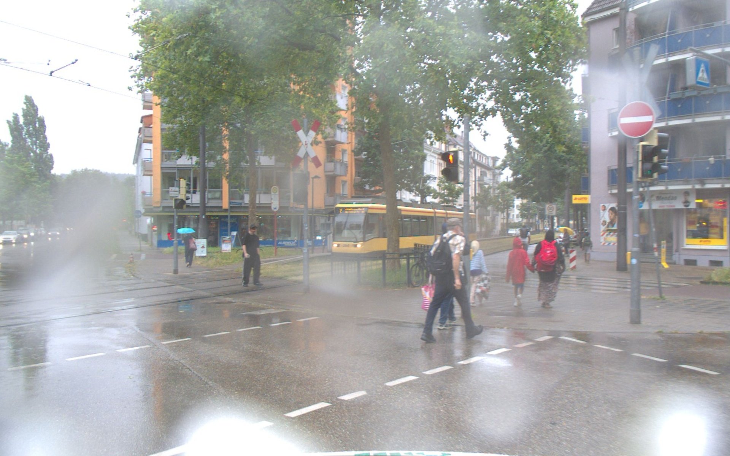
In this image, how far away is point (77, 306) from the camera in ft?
106

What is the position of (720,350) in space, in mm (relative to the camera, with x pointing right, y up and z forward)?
(4659, -1601, 8187)

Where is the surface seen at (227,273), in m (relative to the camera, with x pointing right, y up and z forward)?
(-5.78, -1.88, 24.63)

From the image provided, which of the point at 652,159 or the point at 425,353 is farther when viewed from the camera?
the point at 652,159

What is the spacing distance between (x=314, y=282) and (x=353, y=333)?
9.91 metres

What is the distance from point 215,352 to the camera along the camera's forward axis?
8.29 metres

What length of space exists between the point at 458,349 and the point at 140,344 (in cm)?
468

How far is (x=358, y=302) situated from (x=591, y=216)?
18.9 feet

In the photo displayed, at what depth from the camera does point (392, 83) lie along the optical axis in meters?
13.6

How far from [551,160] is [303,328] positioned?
5251mm

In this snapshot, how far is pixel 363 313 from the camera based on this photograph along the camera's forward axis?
1225 cm

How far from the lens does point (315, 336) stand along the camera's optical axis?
943cm

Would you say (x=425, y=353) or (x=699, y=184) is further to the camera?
(x=699, y=184)

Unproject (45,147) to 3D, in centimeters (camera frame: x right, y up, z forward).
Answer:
(-1670, 376, 3149)

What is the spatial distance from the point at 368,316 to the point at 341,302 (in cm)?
273

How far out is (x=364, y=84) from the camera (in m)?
16.0

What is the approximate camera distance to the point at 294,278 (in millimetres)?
21090

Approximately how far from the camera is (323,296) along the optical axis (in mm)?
15756

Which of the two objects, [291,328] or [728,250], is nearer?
[291,328]

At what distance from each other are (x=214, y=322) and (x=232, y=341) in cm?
238

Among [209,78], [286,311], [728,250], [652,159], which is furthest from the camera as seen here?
[652,159]

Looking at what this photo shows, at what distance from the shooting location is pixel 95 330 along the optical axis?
107 feet

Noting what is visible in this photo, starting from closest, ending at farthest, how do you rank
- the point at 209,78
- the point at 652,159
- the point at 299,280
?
the point at 209,78
the point at 299,280
the point at 652,159
